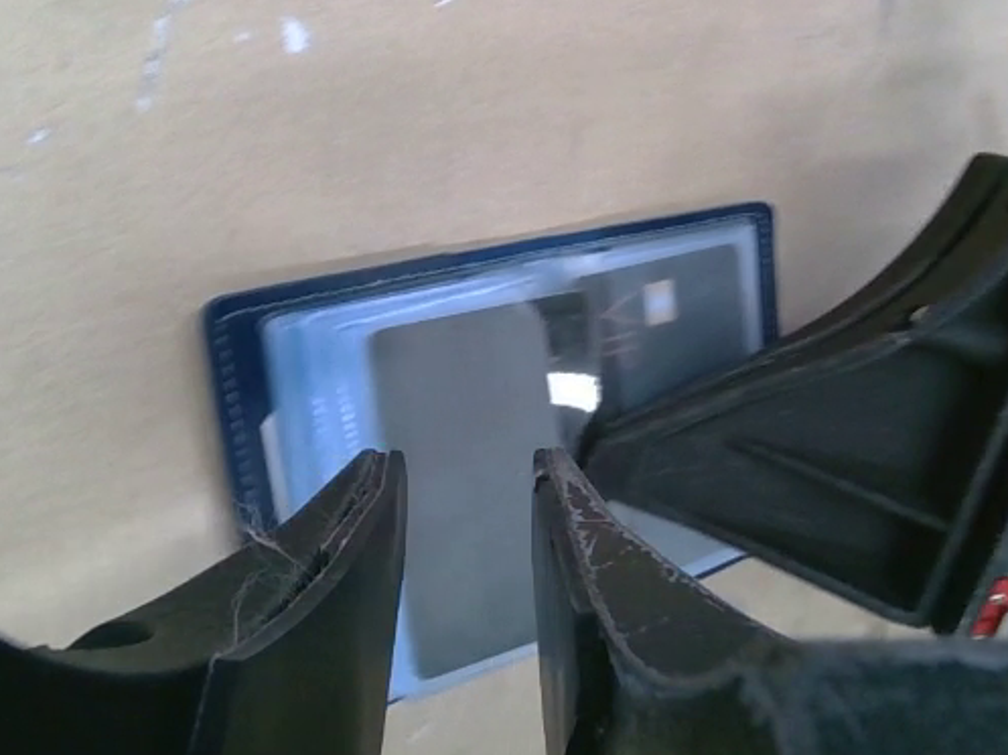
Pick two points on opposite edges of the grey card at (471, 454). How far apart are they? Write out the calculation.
Physical size ≈ 8.4 cm
Opposite edges: (454, 314), (497, 653)
Size in pixels = √((497 − 454)² + (653 − 314)²) = 342 px
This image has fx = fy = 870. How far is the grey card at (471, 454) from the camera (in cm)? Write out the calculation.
Distance from the camera = focal length × physical size / size in pixels = 870 × 8.4 / 342 = 21.4 cm
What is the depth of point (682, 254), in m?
0.229
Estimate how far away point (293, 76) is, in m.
0.181
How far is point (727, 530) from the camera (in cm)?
20.4
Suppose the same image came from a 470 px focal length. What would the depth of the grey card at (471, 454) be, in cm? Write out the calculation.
Distance from the camera = focal length × physical size / size in pixels = 470 × 8.4 / 342 = 11.5 cm
